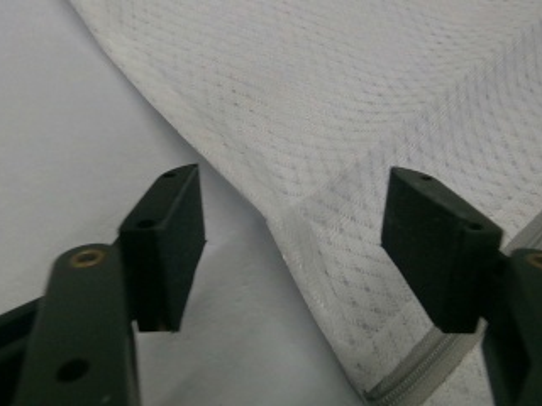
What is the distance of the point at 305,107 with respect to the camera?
0.585ft

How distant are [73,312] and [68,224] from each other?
0.10 m

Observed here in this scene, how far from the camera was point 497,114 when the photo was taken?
0.604 ft

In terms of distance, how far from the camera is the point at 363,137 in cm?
17.1

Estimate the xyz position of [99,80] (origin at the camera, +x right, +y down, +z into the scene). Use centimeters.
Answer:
(-8.2, -5.9, 17.5)

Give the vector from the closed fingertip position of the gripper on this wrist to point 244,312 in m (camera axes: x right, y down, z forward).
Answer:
(-0.019, 0.038, 0.025)

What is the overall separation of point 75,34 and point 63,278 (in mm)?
165

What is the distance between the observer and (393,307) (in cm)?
14.0

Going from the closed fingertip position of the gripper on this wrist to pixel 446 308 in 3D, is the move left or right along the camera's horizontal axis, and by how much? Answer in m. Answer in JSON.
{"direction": "right", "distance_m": 0.029}

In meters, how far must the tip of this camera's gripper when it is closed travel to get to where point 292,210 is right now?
0.04

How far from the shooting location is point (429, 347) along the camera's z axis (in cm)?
13.5

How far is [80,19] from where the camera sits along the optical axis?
0.619 feet

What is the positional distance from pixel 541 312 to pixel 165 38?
0.19 metres

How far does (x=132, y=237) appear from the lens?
0.254ft

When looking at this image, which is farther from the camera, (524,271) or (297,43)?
(297,43)

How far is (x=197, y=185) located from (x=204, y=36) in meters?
0.12

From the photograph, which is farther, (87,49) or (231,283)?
(87,49)

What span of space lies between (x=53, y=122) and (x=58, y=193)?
0.04 metres

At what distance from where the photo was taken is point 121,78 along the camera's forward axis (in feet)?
0.58

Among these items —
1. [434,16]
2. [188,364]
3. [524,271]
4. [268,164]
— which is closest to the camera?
[524,271]

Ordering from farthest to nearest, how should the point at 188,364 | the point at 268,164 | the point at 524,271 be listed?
the point at 268,164
the point at 188,364
the point at 524,271

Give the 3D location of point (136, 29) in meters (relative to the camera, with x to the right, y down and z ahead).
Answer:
(-0.069, -0.089, 0.188)

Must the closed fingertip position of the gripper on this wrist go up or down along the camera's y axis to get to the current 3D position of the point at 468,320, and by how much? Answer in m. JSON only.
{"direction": "down", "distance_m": 0.024}

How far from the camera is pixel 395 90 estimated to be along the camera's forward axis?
0.613 ft

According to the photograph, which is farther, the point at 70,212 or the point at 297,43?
the point at 297,43

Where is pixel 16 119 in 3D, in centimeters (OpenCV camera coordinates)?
(-11.3, -3.7, 16.2)

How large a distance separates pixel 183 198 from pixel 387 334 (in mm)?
92
